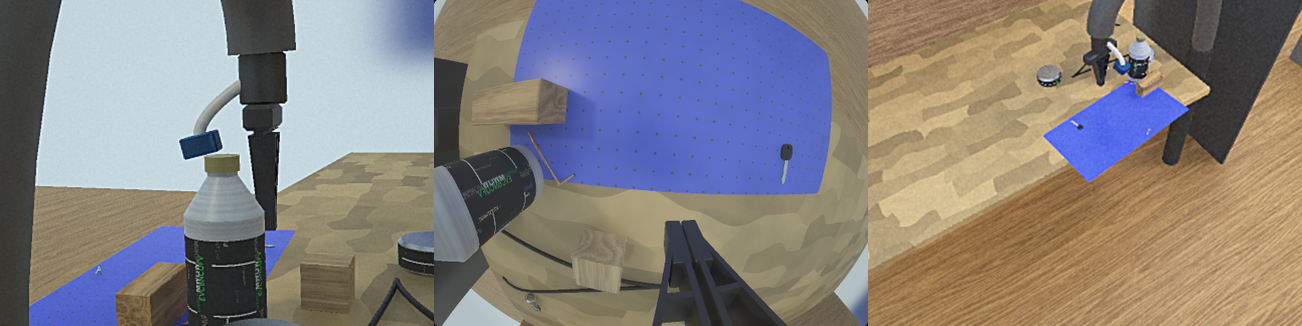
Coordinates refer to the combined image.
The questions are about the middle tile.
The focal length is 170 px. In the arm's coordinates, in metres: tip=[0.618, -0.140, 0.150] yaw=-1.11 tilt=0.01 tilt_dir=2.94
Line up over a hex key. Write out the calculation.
Hex key: at (547, 165)
Spot straight below the gripper: (668, 195)
Error right in the picture ≈ -0.121 m
Error up in the picture ≈ 0.029 m
Picture right, in the arm's axes = (cos(yaw), sin(yaw)) = (cos(-1.11), sin(-1.11)) = (0.445, -0.896)
Picture up, in the arm's axes = (-sin(yaw), cos(yaw)) = (0.896, 0.445)
Move = error right * picture right + error up * picture up = -0.121 * (0.445, -0.896) + 0.029 * (0.896, 0.445) = (-0.028, 0.121) m
Goal = tip + move = (0.618, -0.140) + (-0.028, 0.121) = (0.590, -0.019) m
Distance to move = sqrt((-0.028)^2 + 0.121^2) = 0.124 m
Lined up already (within 0.02 m)? 0.124 >= 0.02, so no
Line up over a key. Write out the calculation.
Key: at (786, 158)
Spot straight below the gripper: (668, 195)
Error right in the picture ≈ 0.137 m
Error up in the picture ≈ 0.039 m
Picture right, in the arm's axes = (cos(yaw), sin(yaw)) = (cos(-1.11), sin(-1.11)) = (0.445, -0.896)
Picture up, in the arm's axes = (-sin(yaw), cos(yaw)) = (0.896, 0.445)
Move = error right * picture right + error up * picture up = 0.137 * (0.445, -0.896) + 0.039 * (0.896, 0.445) = (0.096, -0.105) m
Goal = tip + move = (0.618, -0.140) + (0.096, -0.105) = (0.714, -0.245) m
Distance to move = sqrt(0.096^2 + (-0.105)^2) = 0.142 m
Lined up already (within 0.02 m)? 0.142 >= 0.02, so no
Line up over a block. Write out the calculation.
Block: at (599, 261)
Spot straight below the gripper: (668, 195)
Error right in the picture ≈ -0.061 m
Error up in the picture ≈ -0.046 m
Picture right, in the arm's axes = (cos(yaw), sin(yaw)) = (cos(-1.11), sin(-1.11)) = (0.445, -0.896)
Picture up, in the arm's axes = (-sin(yaw), cos(yaw)) = (0.896, 0.445)
Move = error right * picture right + error up * picture up = -0.061 * (0.445, -0.896) + (-0.046) * (0.896, 0.445) = (-0.068, 0.034) m
Goal = tip + move = (0.618, -0.140) + (-0.068, 0.034) = (0.550, -0.106) m
Distance to move = sqrt((-0.068)^2 + 0.034^2) = 0.076 m
Lined up already (within 0.02 m)? 0.076 >= 0.02, so no
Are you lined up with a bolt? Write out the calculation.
Bolt: at (532, 300)
Spot straight below the gripper: (668, 195)
Error right in the picture ≈ -0.248 m
Error up in the picture ≈ -0.248 m
Picture right, in the arm's axes = (cos(yaw), sin(yaw)) = (cos(-1.11), sin(-1.11)) = (0.445, -0.896)
Picture up, in the arm's axes = (-sin(yaw), cos(yaw)) = (0.896, 0.445)
Move = error right * picture right + error up * picture up = -0.248 * (0.445, -0.896) + (-0.248) * (0.896, 0.445) = (-0.333, 0.112) m
Goal = tip + move = (0.618, -0.140) + (-0.333, 0.112) = (0.285, -0.028) m
Distance to move = sqrt((-0.333)^2 + 0.112^2) = 0.351 m
Lined up (within 0.02 m)? 0.351 >= 0.02, so no
